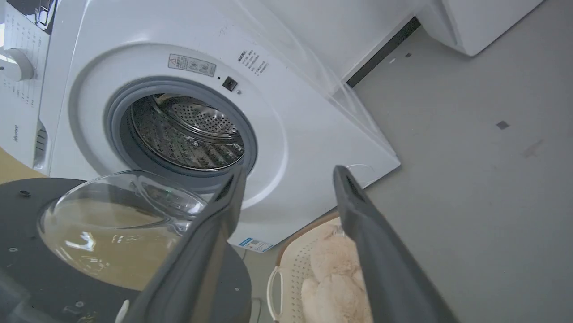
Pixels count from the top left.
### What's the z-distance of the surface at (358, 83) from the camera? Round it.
0.95 meters

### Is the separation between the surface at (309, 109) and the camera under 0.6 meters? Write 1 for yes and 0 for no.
1

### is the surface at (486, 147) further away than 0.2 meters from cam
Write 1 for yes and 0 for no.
1

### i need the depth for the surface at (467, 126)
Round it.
0.52 meters

